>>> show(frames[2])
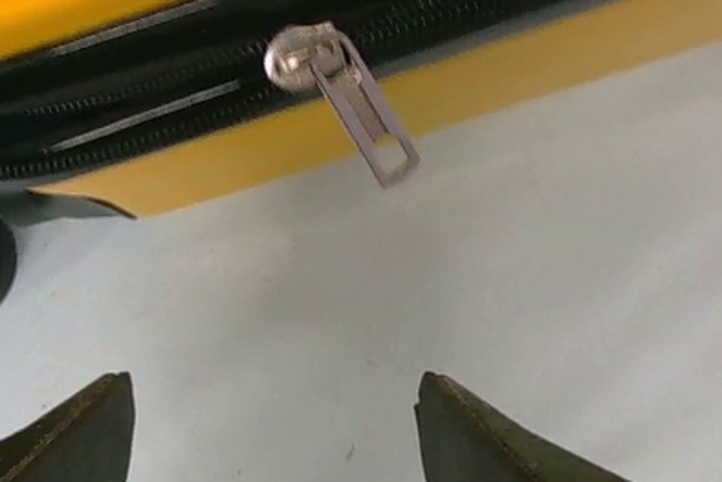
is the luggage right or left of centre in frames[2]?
left
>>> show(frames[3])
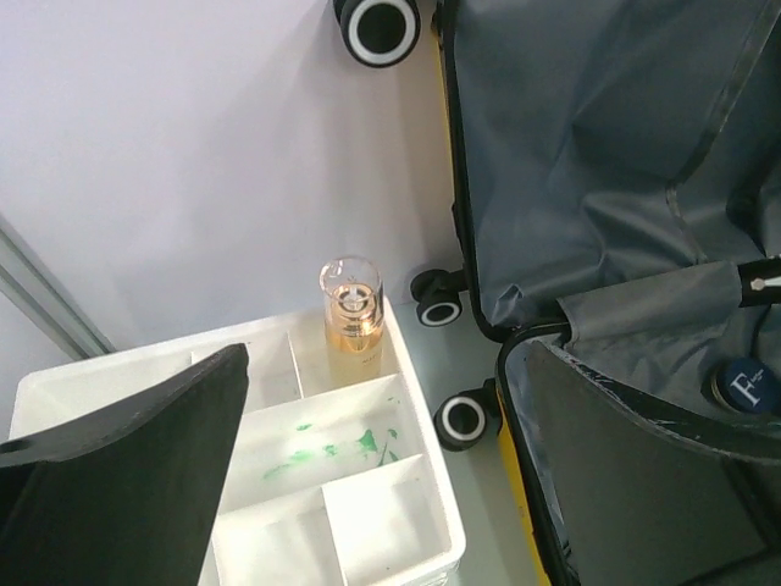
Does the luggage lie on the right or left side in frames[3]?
right
